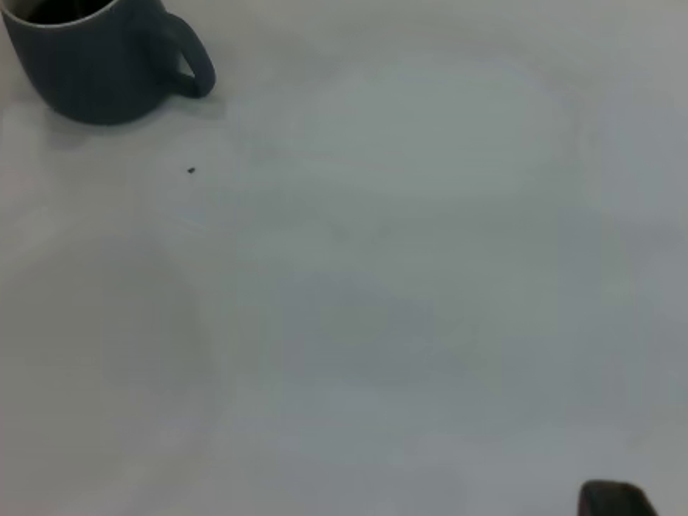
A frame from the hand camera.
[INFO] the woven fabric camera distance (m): not in the image
